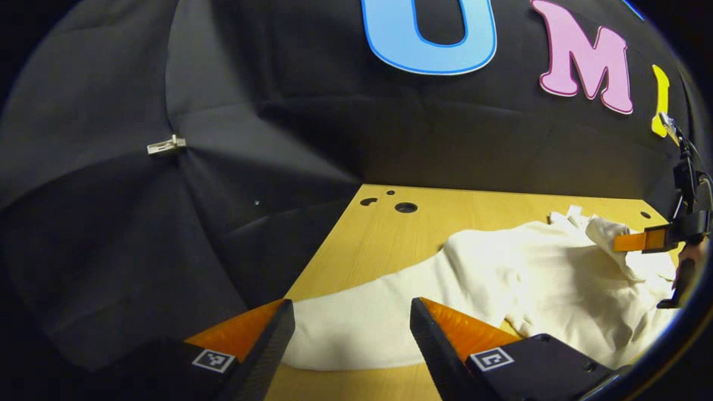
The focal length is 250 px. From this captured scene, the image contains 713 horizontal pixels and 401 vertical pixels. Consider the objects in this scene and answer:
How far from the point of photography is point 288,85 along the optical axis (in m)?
0.513

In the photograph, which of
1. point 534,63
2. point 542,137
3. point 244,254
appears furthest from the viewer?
point 244,254

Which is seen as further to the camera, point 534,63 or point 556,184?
point 556,184

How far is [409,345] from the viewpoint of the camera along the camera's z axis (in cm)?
23.6

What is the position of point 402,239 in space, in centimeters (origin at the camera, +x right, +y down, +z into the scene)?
(8.7, 8.4, 44.7)

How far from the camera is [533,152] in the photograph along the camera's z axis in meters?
0.494

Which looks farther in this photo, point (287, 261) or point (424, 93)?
point (287, 261)

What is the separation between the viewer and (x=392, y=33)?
393 mm

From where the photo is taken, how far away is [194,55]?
1.297 feet

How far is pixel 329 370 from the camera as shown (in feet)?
0.686

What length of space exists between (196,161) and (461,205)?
654 mm

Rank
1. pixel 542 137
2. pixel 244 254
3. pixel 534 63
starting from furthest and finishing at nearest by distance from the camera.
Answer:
pixel 244 254 > pixel 542 137 > pixel 534 63

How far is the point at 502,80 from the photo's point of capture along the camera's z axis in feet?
1.337

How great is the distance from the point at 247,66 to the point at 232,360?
652 mm

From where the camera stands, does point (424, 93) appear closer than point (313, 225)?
Yes

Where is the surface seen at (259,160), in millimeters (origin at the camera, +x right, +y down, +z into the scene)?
(-246, -114, 575)

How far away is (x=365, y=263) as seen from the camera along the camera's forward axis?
0.394 m

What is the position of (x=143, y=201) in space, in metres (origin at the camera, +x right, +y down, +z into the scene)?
(-0.448, 0.006, 0.368)

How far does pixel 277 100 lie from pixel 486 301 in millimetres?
634

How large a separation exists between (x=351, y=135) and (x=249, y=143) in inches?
10.25

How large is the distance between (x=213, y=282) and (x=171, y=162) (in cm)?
35.9

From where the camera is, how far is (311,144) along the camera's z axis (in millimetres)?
611

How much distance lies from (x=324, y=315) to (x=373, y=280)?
98mm
